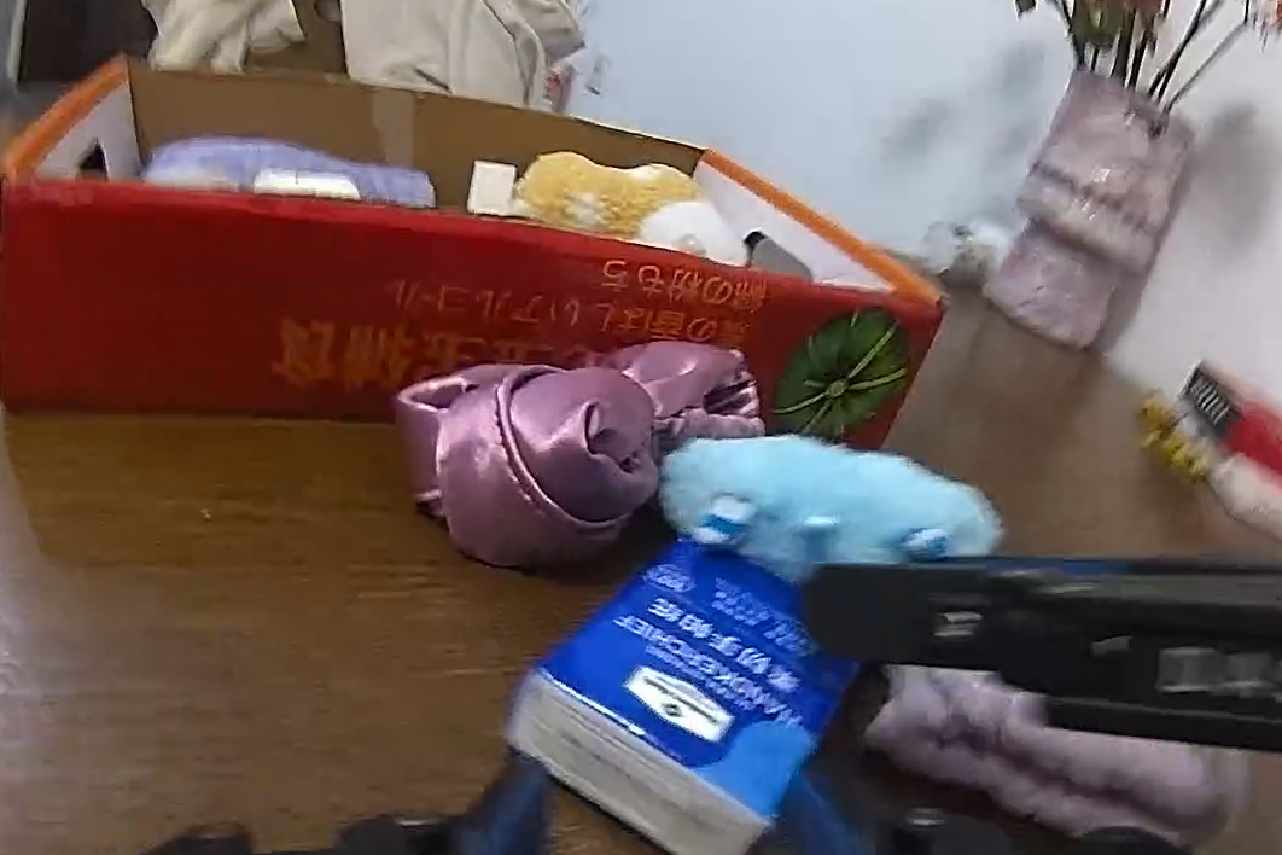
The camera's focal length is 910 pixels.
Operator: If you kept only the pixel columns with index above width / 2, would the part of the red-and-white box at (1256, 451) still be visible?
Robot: yes
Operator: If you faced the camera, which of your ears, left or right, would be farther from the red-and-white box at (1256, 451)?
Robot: right
